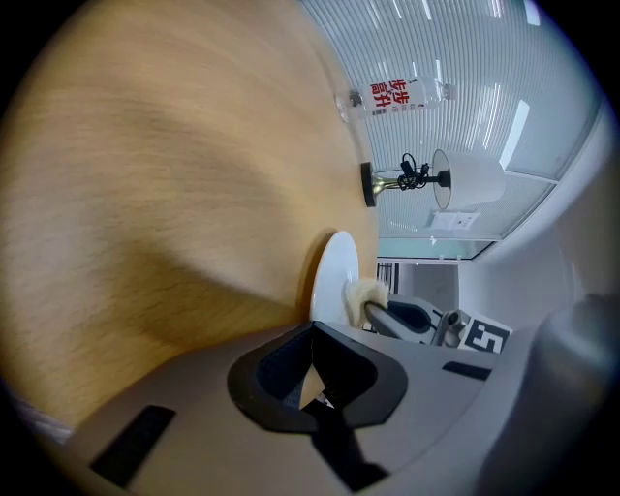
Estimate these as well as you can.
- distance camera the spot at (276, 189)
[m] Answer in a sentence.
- From the viewpoint of this photo, the spot at (276, 189) is 0.088 m away.
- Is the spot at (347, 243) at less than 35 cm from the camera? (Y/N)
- Y
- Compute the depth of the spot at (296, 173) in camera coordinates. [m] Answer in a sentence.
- The distance between the lens and the spot at (296, 173) is 0.106 m.
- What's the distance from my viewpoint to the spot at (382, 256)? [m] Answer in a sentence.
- In this image, the depth of the spot at (382, 256) is roughly 2.438 m.
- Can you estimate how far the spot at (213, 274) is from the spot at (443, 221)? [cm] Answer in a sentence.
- The segment joining the spot at (443, 221) and the spot at (213, 274) has a length of 179.7 cm.
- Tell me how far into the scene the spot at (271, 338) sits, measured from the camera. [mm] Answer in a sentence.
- The distance between the lens and the spot at (271, 338) is 81 mm.
